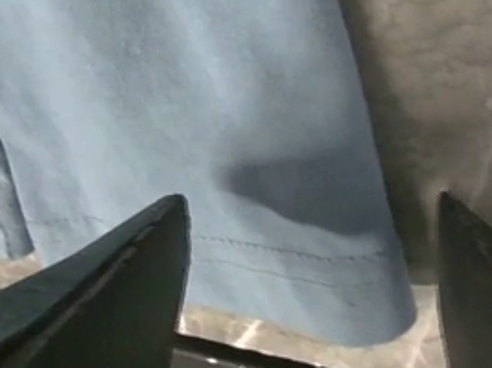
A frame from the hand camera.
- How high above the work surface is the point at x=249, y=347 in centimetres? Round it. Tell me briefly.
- Its height is 0 cm.
